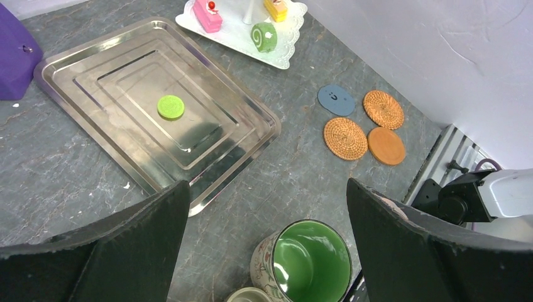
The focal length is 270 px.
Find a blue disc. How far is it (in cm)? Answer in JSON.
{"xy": [335, 99], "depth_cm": 59.9}
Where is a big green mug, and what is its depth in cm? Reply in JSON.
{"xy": [300, 264], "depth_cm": 40.7}
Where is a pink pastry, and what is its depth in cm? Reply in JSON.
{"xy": [208, 15], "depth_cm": 54.1}
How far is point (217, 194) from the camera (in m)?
0.424
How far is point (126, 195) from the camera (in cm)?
38.7
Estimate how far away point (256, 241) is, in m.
0.414
